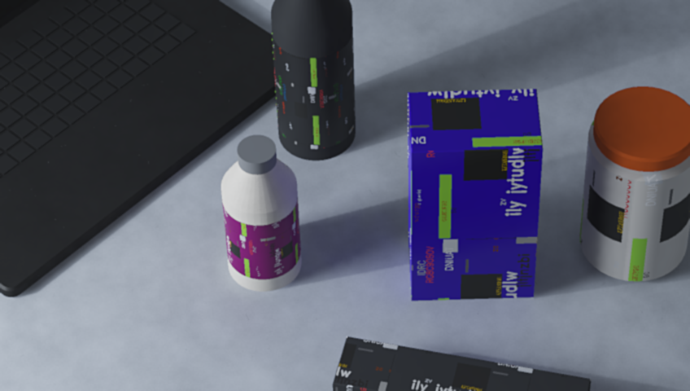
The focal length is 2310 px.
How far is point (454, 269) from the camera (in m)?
1.814
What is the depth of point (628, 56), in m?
2.019
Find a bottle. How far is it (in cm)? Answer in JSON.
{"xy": [261, 217], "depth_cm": 178.5}
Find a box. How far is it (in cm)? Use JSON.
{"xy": [473, 193], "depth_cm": 174.7}
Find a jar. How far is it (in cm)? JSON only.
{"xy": [637, 184], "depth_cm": 175.8}
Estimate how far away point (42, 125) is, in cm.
196.3
